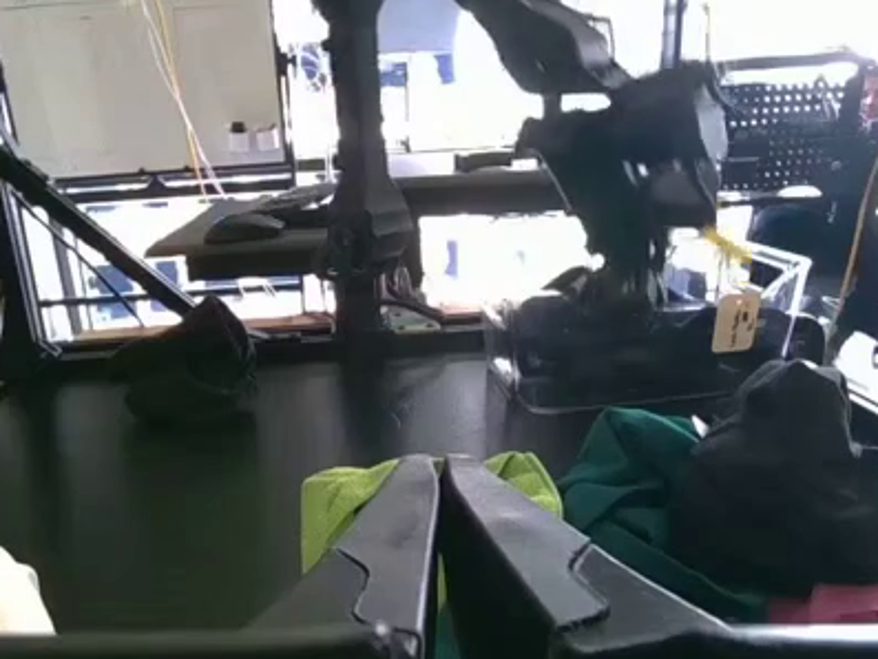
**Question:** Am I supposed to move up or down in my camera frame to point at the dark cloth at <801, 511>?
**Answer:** Down

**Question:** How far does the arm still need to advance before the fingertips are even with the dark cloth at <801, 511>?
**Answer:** 183 millimeters

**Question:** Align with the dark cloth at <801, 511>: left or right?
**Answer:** Right

